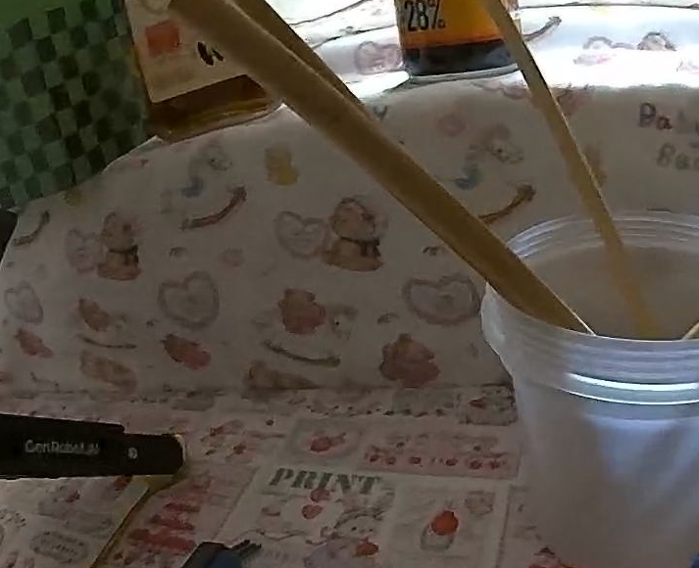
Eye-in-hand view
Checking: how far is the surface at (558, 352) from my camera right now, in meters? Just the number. 0.140
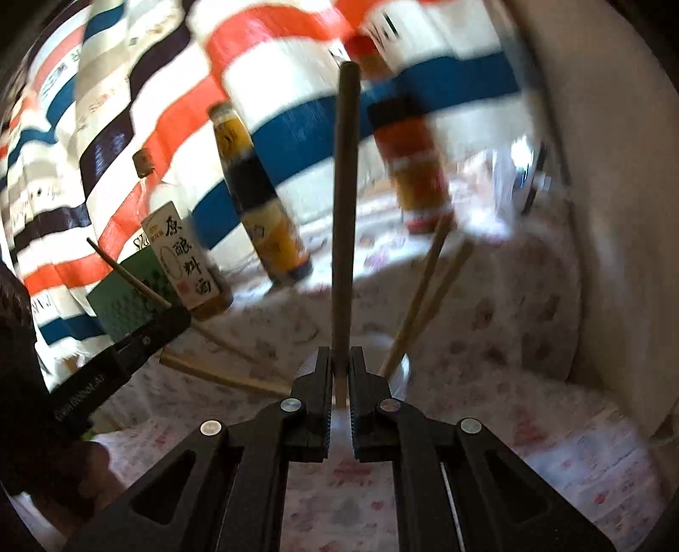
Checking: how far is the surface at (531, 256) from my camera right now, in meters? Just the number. 0.217
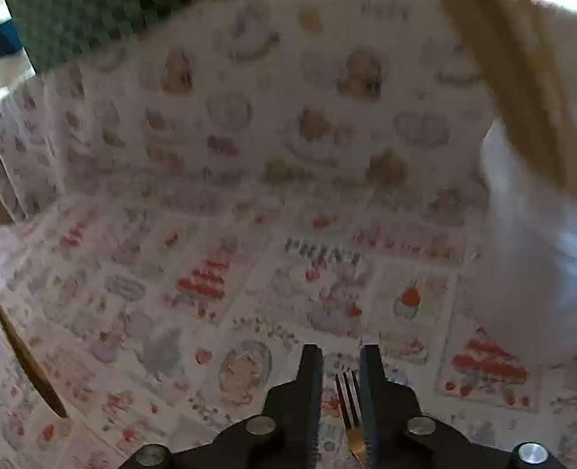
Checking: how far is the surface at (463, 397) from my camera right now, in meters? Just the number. 0.140
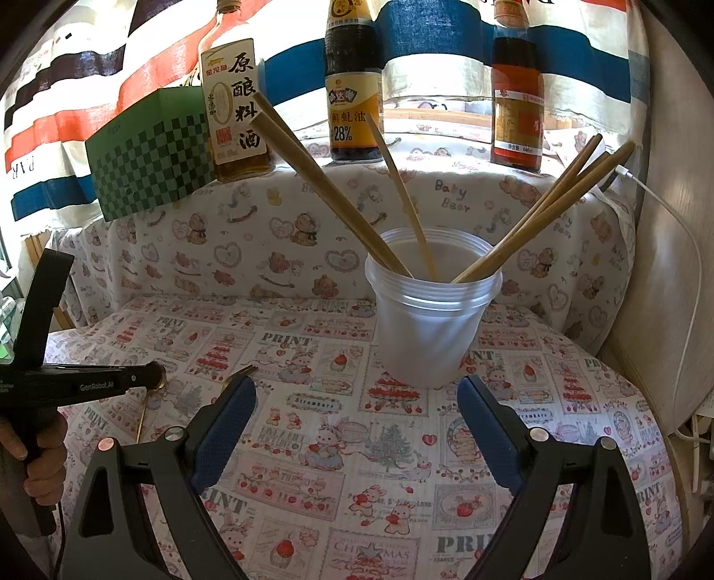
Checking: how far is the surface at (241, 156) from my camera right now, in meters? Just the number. 0.240
